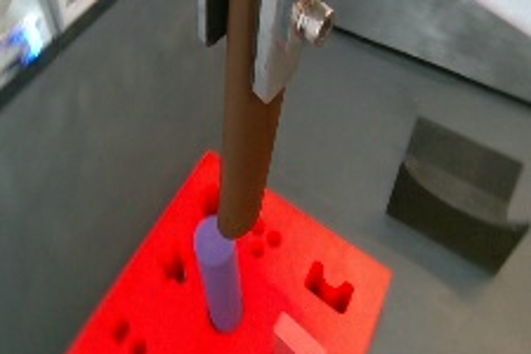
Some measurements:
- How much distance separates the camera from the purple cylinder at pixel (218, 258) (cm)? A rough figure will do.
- The purple cylinder at pixel (218, 258) sits about 28 cm away.
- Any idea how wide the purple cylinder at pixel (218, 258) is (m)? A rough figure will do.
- 0.03 m wide.
